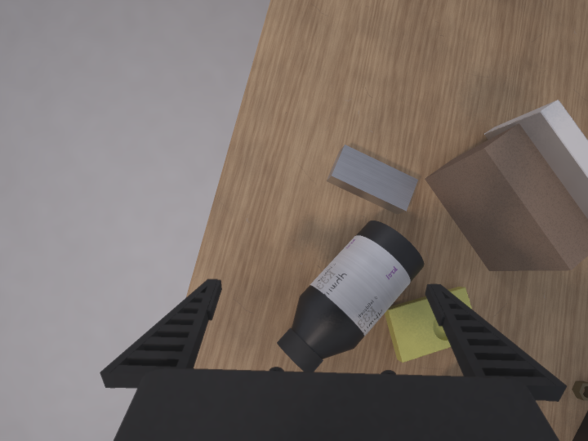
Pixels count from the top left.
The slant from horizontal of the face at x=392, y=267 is 5°.
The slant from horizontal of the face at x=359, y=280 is 18°.
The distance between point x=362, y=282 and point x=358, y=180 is 3.2 in.
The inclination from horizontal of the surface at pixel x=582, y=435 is 90°.
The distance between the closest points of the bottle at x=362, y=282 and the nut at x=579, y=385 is 6.6 in.
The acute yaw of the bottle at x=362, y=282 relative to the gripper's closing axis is 47°.
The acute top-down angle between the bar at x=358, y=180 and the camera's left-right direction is 24°.
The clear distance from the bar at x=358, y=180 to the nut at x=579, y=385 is 7.7 in.
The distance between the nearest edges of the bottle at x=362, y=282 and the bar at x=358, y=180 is 0.8 in.
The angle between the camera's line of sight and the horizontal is 78°.
